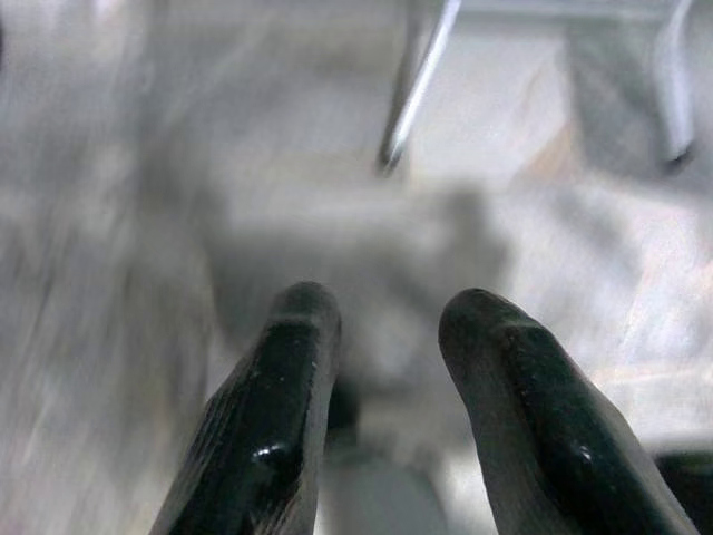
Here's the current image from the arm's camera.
Determine whether the point at (312, 96) is positioned at a distance of less than 100 cm from the camera. -> yes
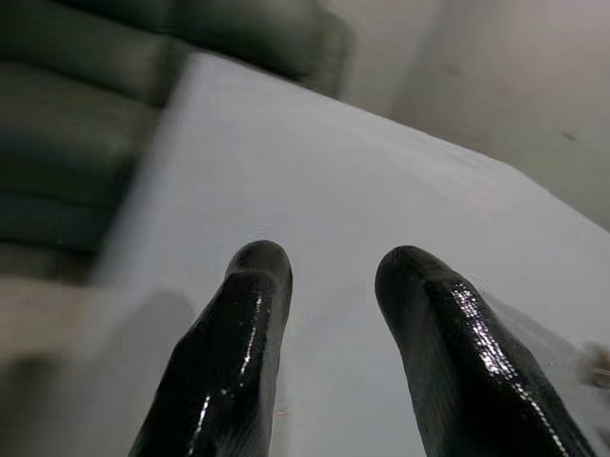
Determine whether the point at (142, 307) is positioned at a distance of less than 30 cm from the camera. -> yes
